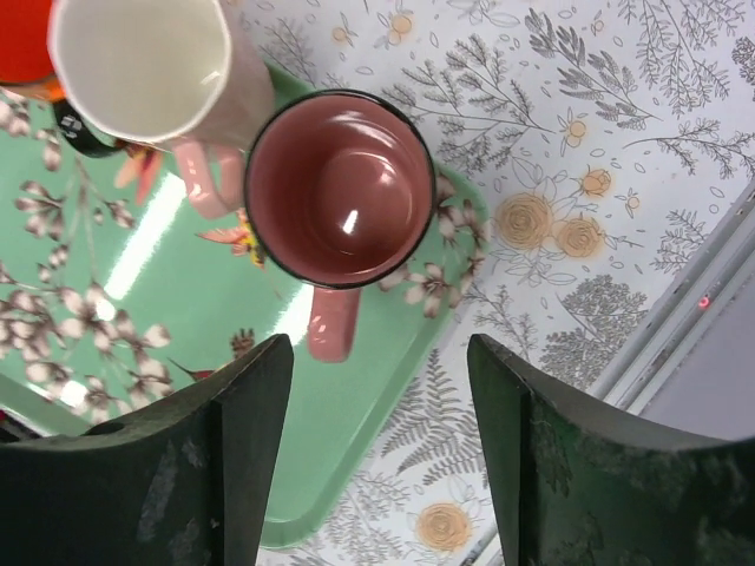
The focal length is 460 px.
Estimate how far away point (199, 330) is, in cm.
33.7
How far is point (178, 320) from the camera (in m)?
0.336
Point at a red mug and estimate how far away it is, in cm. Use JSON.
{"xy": [339, 183], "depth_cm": 31.3}
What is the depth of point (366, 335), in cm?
33.3
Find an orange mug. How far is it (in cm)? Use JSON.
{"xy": [27, 73], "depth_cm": 23.6}
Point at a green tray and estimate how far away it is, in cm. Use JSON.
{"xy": [124, 307], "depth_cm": 33.6}
